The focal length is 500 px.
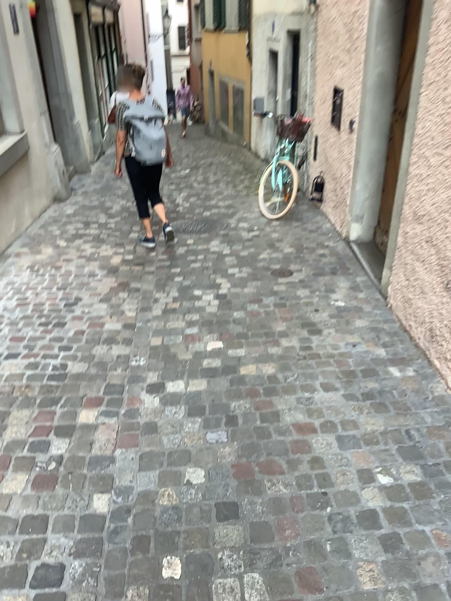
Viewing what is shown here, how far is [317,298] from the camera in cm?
379

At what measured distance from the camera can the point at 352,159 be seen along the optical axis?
4137 millimetres

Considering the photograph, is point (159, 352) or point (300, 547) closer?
point (300, 547)

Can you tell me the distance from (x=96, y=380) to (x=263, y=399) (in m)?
0.95

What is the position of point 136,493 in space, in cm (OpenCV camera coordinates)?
(-35, 80, 200)

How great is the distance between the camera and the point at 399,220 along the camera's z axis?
113 inches

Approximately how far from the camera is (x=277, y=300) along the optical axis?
3.81 metres

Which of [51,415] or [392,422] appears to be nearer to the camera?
[392,422]

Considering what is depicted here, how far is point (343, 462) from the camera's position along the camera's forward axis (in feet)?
6.87

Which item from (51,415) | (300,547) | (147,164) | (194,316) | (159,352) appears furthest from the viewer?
(147,164)

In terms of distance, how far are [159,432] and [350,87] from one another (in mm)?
3115

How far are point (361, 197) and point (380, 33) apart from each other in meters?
1.21

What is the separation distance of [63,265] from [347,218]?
104 inches

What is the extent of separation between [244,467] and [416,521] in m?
0.69

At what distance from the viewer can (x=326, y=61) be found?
4.34 metres

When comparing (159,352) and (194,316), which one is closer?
(159,352)

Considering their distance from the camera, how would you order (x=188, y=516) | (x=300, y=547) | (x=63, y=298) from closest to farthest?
(x=300, y=547)
(x=188, y=516)
(x=63, y=298)

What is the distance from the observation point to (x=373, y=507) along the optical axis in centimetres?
187

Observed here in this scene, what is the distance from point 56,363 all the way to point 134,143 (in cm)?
230

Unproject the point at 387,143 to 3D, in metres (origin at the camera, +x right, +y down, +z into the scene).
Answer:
(1.29, -1.19, 3.94)

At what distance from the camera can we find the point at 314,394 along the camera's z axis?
259cm

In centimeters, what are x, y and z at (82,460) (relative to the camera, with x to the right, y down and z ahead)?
(-62, 73, 218)

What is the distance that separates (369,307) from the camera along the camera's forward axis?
3.58m
